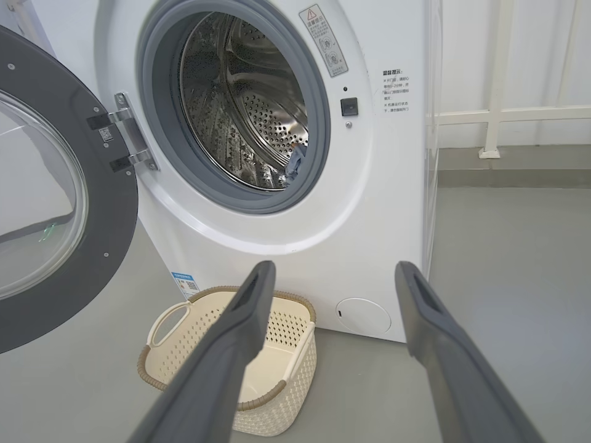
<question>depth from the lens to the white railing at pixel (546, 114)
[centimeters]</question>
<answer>90 cm</answer>
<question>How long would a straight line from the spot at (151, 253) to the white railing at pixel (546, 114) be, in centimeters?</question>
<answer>142 cm</answer>
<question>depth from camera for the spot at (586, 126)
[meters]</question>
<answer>0.92 m</answer>
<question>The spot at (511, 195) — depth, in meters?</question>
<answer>0.96 m</answer>
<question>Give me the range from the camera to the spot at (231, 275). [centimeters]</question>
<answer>64 cm</answer>
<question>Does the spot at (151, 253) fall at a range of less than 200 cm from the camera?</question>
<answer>yep</answer>
